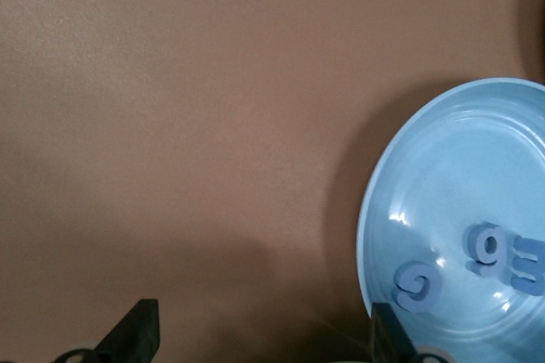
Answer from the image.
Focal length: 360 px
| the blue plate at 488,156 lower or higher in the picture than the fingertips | higher |
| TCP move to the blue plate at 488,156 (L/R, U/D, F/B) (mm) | right by 145; up by 73; forward by 84 |
